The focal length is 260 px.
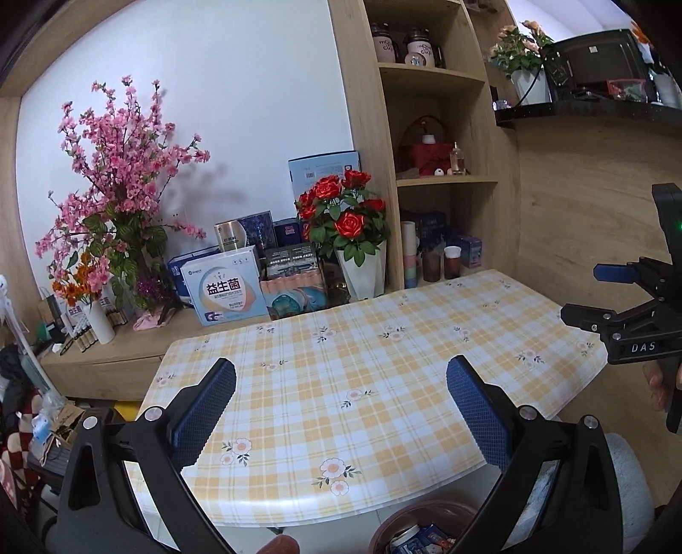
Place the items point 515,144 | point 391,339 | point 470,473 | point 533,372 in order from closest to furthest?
point 470,473, point 533,372, point 391,339, point 515,144

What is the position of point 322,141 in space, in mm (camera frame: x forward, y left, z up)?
(962, 68, 579)

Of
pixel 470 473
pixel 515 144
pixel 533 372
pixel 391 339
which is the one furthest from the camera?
pixel 515 144

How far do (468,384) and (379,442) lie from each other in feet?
1.178

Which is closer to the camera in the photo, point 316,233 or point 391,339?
point 391,339

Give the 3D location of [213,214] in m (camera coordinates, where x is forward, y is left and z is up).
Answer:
(0.996, 0.533, 0.291)

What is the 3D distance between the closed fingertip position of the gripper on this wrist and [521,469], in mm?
101

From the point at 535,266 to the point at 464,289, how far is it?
35.0cm

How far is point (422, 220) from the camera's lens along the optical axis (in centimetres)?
106.3

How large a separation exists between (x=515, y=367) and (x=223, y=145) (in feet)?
3.988

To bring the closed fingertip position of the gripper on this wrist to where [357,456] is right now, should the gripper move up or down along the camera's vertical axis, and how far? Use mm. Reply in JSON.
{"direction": "down", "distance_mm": 242}

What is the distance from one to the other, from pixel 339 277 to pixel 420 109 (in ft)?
2.704

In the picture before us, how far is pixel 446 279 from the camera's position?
93.3 cm

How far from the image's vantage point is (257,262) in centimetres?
84.7

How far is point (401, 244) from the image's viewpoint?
2.575ft

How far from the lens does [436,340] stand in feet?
1.942

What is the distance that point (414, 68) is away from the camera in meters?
0.567

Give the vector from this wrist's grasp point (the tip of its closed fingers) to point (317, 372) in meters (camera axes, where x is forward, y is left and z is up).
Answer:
(0.425, 0.047, -0.163)

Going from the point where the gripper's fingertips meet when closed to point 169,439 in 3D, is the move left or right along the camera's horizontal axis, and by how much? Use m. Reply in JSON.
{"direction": "left", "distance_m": 0.054}

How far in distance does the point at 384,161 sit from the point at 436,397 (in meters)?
0.636

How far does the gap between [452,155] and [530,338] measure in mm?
656

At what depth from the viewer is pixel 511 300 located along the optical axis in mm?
679

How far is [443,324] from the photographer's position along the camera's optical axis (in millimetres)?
643

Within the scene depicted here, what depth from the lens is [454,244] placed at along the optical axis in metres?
1.050

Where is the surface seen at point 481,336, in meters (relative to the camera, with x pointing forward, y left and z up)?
(0.567, -0.347, -0.131)

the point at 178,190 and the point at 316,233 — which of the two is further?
the point at 178,190
